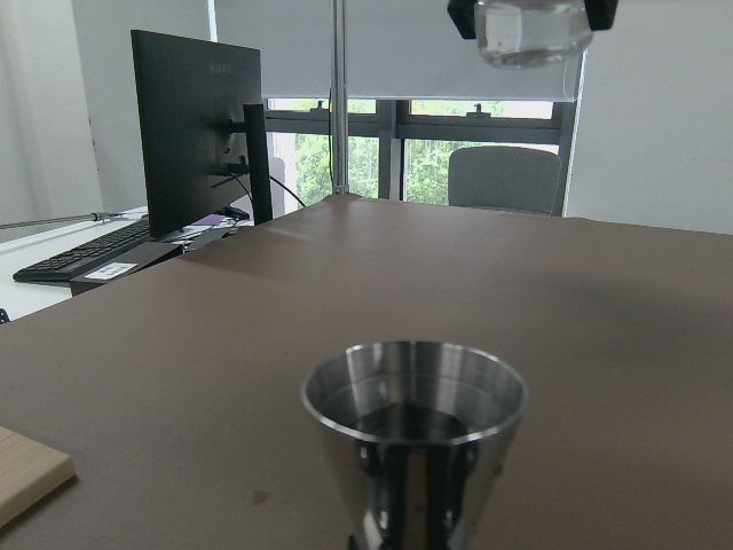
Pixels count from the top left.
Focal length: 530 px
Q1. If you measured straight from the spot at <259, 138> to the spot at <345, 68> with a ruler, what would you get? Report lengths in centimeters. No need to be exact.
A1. 33

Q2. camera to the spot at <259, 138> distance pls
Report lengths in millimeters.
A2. 1065

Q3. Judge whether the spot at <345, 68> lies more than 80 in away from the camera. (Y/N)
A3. N.

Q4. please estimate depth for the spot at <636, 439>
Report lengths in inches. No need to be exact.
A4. 17

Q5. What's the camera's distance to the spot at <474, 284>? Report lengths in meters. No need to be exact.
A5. 0.77

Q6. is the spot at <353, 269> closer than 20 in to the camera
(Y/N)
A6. N.

